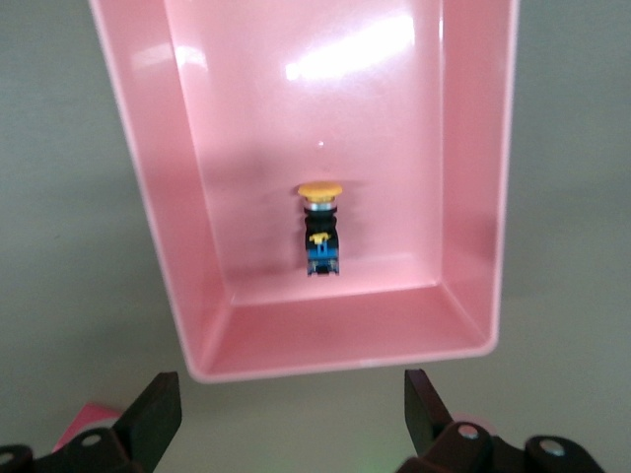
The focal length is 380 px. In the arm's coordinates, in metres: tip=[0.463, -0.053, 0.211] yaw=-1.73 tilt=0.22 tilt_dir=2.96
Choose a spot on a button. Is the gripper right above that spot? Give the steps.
Button: pixel (317, 230)
Where the gripper would land: (303, 236)
Gap right in the image ≈ 0.012 m
Gap up in the image ≈ 0.006 m
Image right, in the arm's axes = (cos(yaw), sin(yaw)) = (cos(-1.73), sin(-1.73)) = (-0.159, -0.987)
Image up, in the arm's axes = (-sin(yaw), cos(yaw)) = (0.987, -0.159)
Move = gap right * image right + gap up * image up = 0.012 * (-0.159, -0.987) + 0.006 * (0.987, -0.159) = (0.004, -0.013) m
Goal = tip + move = (0.463, -0.053) + (0.004, -0.013) = (0.467, -0.066) m
Length of the move = sqrt(0.004^2 + (-0.013)^2) = 0.014 m
Lined up (within 0.02 m)? 0.014 < 0.02, so yes
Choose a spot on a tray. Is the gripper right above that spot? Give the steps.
Tray: pixel (182, 226)
Where the gripper would land: (303, 236)
Gap right in the image ≈ -0.096 m
Gap up in the image ≈ 0.019 m
Image right, in the arm's axes = (cos(yaw), sin(yaw)) = (cos(-1.73), sin(-1.73)) = (-0.159, -0.987)
Image up, in the arm's axes = (-sin(yaw), cos(yaw)) = (0.987, -0.159)
Move = gap right * image right + gap up * image up = -0.096 * (-0.159, -0.987) + 0.019 * (0.987, -0.159) = (0.034, 0.092) m
Goal = tip + move = (0.463, -0.053) + (0.034, 0.092) = (0.497, 0.039) m
Length of the move = sqrt(0.034^2 + 0.092^2) = 0.098 m
Lined up (within 0.02 m)? 0.098 >= 0.02, so no
